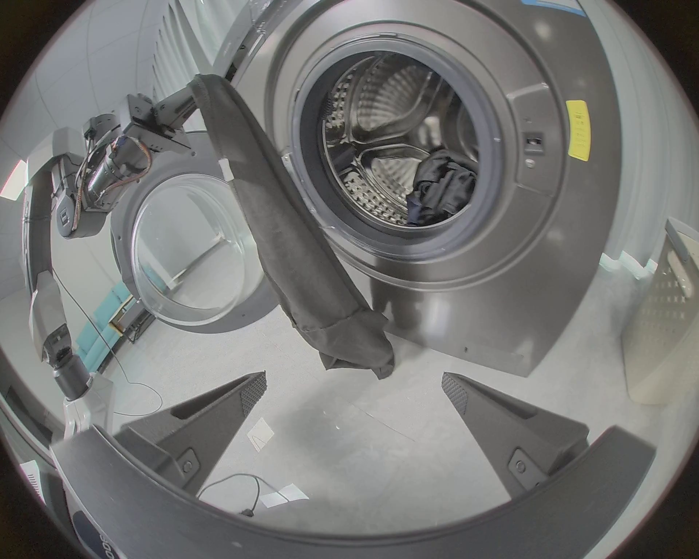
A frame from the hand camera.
the spot at pixel <212, 175> depth (from camera)	27.3 cm
closer to viewer the spot at pixel <484, 306> vs the spot at pixel <469, 153>	the spot at pixel <484, 306>
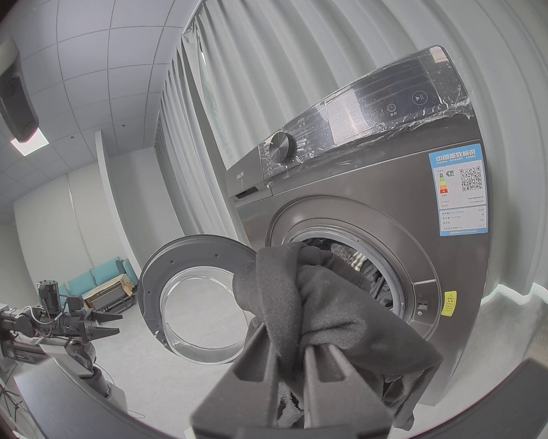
the spot at pixel <271, 159> depth (from camera)	35.5 cm
closer to viewer the spot at pixel <289, 154> vs the spot at pixel <150, 177>	the spot at pixel <289, 154>
